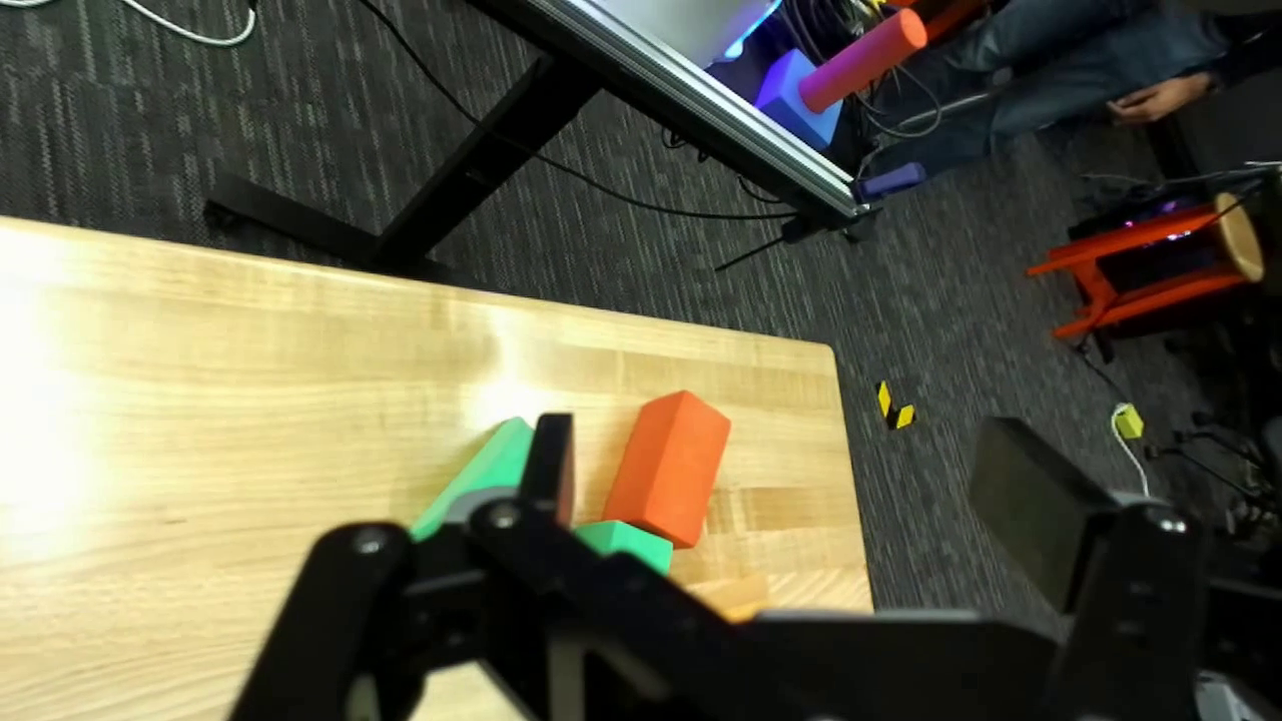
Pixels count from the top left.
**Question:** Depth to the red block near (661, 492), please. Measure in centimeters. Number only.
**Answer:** 36.4

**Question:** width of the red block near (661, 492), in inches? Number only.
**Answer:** 1.9

